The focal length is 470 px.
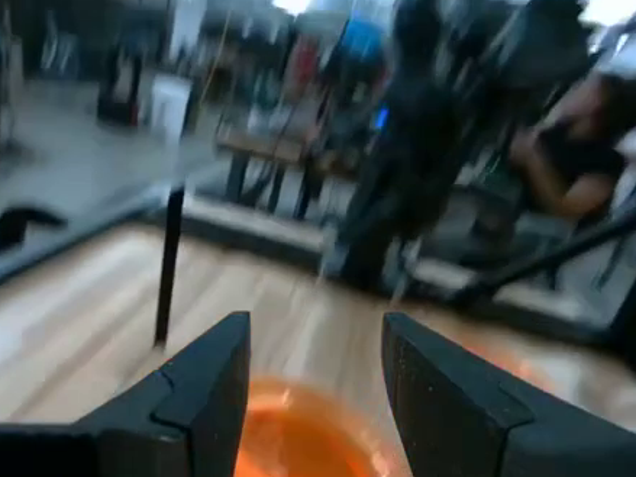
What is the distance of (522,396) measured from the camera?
6.8 centimetres

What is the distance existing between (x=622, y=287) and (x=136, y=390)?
2.462ft

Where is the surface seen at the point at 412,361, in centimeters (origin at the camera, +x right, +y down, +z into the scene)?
(1.7, 2.2, 8.6)

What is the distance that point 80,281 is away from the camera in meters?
0.521

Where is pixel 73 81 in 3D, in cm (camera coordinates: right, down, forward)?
(-249.4, -159.6, 461.5)

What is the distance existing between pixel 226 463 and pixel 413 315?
0.607 metres

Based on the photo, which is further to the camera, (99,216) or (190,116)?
(190,116)

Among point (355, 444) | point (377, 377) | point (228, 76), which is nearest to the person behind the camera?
point (355, 444)

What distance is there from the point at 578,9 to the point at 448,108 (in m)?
0.112

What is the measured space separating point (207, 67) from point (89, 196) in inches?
67.58

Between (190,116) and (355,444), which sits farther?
(190,116)

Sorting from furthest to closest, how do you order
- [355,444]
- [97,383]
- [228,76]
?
[228,76] → [97,383] → [355,444]

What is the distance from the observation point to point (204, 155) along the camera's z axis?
4.753 m

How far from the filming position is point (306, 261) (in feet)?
2.359

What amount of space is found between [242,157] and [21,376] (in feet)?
5.037

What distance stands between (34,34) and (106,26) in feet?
2.381

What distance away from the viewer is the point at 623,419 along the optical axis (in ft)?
1.783

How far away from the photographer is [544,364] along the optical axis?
2.032 ft

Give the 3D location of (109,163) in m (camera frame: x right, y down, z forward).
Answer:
(-1.995, -0.721, 4.351)

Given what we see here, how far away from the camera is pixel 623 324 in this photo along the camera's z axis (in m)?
0.674

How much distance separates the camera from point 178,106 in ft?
14.906

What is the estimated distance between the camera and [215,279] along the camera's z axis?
621 mm

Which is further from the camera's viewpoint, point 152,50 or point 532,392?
point 152,50
